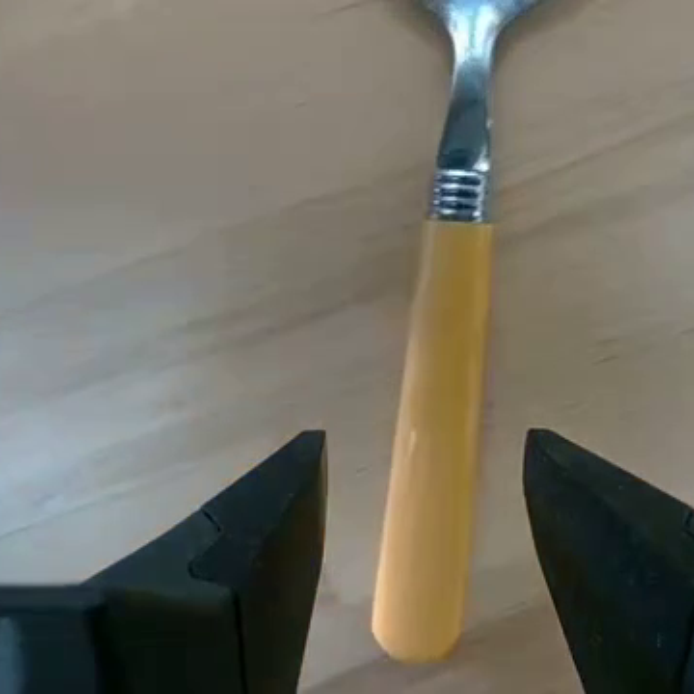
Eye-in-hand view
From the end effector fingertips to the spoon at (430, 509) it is 24mm.
